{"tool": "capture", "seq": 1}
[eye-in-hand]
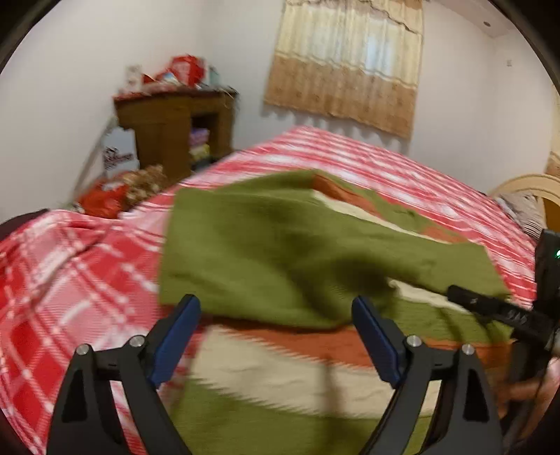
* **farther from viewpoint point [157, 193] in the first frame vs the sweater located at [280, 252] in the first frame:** Point [157, 193] in the first frame.
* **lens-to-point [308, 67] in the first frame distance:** 1.454 metres.
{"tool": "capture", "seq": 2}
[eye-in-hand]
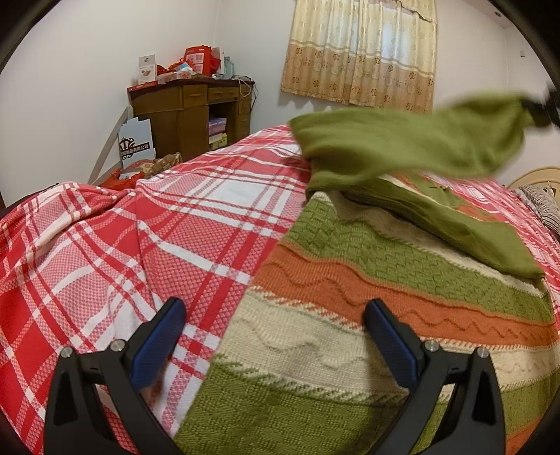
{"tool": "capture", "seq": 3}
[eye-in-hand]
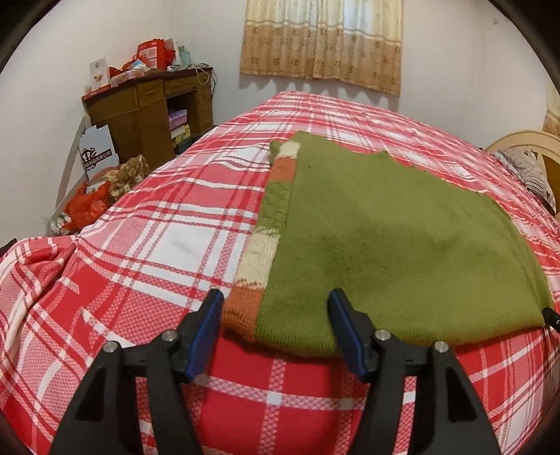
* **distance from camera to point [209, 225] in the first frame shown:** 0.168 metres.
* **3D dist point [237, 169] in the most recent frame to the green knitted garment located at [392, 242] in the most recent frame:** 0.167 metres.
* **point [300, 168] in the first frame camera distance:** 0.428 metres.
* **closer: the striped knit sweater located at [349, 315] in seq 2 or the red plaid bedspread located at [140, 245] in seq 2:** The striped knit sweater.
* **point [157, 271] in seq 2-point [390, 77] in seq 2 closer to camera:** Point [157, 271] in seq 2.
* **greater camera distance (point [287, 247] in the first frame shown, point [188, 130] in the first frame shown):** Point [188, 130] in the first frame shown.
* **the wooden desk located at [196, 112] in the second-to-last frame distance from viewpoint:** 1.211 metres.
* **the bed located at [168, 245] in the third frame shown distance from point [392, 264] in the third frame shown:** 0.152 metres.
